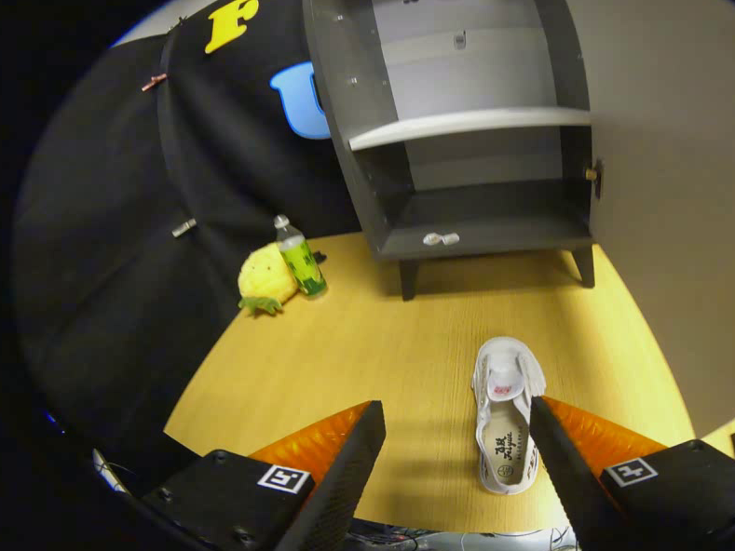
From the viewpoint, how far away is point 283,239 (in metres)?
0.598

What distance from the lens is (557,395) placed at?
0.966 ft

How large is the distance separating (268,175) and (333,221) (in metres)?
0.265

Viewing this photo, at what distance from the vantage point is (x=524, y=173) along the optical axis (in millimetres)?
581

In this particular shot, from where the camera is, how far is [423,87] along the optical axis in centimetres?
52.8

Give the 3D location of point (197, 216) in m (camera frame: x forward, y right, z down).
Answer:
(0.939, -0.614, -0.227)

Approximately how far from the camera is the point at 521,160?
1.849 feet

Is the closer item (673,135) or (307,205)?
(673,135)

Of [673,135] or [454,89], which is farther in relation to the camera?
[454,89]

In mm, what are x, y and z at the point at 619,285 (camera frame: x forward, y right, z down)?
(392, 425, 19)

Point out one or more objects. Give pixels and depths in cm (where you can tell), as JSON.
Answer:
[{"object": "white shoe", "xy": [507, 414]}, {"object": "open shoe cabinet", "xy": [458, 108]}, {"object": "wooden table", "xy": [374, 360], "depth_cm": 46.3}]

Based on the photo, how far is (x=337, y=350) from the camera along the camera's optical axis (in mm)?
514

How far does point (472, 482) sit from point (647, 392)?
252 millimetres

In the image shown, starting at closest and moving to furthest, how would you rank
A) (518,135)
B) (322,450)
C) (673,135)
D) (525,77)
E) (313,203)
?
1. (322,450)
2. (673,135)
3. (525,77)
4. (518,135)
5. (313,203)

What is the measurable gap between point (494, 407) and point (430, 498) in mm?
148

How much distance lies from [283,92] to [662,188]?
0.857 meters

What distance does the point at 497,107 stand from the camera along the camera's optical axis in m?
0.501

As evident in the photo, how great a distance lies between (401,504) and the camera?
0.825 feet
